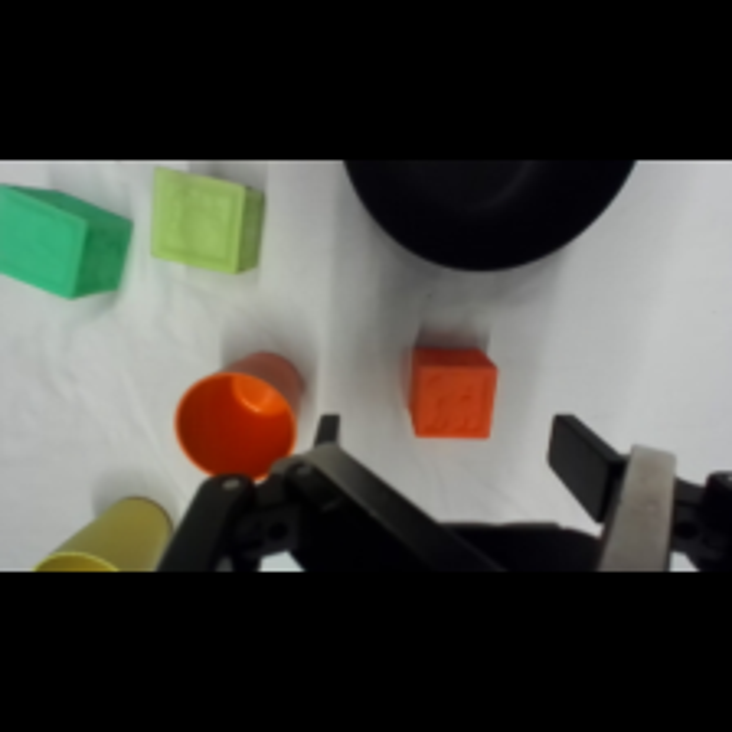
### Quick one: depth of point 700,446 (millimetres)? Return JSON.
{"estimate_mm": 339}

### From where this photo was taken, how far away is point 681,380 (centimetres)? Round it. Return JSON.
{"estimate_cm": 32}

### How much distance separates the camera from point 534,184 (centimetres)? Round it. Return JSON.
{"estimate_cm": 27}

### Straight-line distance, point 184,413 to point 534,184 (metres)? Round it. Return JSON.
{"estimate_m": 0.28}

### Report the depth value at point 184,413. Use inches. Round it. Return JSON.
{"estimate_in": 10}

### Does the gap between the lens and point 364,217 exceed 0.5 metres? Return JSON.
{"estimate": false}

